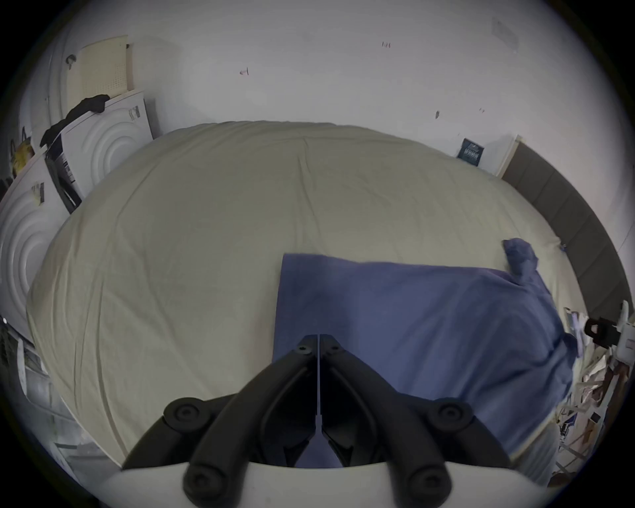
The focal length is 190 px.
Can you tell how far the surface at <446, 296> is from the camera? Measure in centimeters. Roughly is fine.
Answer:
20
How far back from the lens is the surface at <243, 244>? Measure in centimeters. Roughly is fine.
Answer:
24
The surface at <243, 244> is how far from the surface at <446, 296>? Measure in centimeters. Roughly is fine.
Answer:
27
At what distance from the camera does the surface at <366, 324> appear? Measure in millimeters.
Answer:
177
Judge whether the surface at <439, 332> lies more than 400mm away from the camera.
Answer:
no
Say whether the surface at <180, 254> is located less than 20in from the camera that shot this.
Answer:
yes
